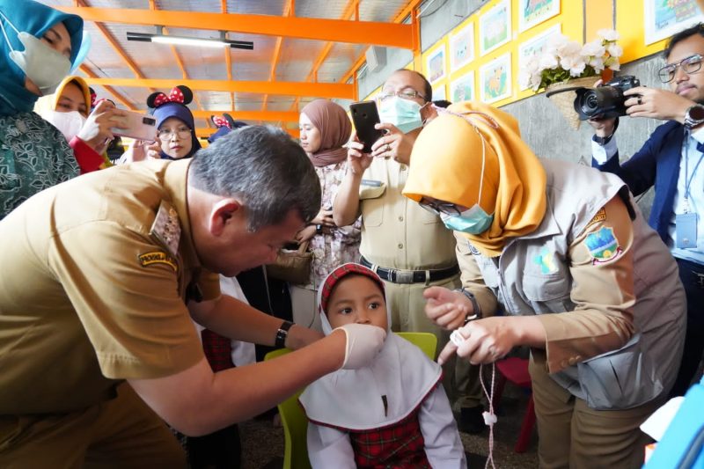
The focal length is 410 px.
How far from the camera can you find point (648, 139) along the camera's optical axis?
218 centimetres

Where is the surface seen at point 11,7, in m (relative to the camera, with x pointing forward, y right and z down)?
(1.65, -1.37, -0.91)

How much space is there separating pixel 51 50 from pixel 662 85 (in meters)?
2.98

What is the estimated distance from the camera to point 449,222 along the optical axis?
4.14 ft

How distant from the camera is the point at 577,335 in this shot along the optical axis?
1.08m

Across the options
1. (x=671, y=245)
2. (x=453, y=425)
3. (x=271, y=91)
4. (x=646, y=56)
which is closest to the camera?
(x=453, y=425)

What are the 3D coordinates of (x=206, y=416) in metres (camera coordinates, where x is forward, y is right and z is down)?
(0.89, -0.31, 0.39)

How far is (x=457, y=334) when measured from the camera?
1.10 meters

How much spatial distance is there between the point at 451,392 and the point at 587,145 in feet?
6.04

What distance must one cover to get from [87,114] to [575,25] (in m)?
3.10

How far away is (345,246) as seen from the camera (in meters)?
2.43

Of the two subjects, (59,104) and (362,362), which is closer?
(362,362)

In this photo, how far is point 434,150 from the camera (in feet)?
3.92

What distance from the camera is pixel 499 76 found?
3.65m

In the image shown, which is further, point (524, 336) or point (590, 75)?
point (590, 75)

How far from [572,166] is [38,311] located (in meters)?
1.48

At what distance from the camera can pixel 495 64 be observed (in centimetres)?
368

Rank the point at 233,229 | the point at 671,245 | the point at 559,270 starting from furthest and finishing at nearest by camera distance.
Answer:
the point at 671,245 > the point at 559,270 > the point at 233,229

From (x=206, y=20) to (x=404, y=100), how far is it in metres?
4.95

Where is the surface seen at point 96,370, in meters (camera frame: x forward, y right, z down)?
(1.12, -0.70, 0.37)

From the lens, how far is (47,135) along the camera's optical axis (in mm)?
1697

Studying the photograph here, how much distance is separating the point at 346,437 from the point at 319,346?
0.52 m

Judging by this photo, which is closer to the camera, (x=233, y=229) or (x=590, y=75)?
(x=233, y=229)
